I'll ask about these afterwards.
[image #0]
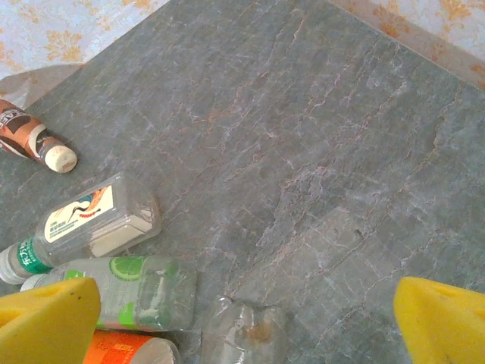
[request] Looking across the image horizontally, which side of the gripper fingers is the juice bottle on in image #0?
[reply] left
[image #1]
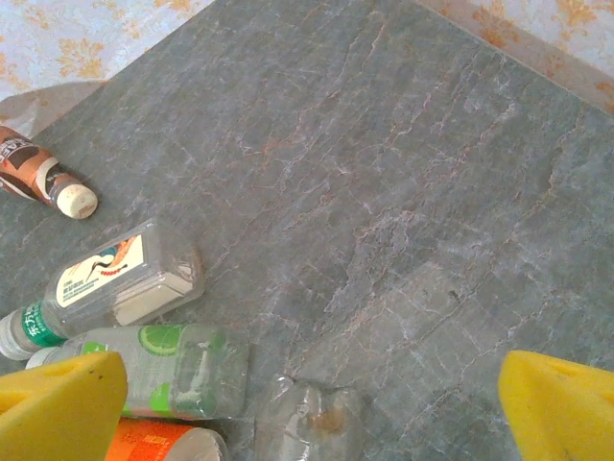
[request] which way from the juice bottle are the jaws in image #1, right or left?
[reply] right
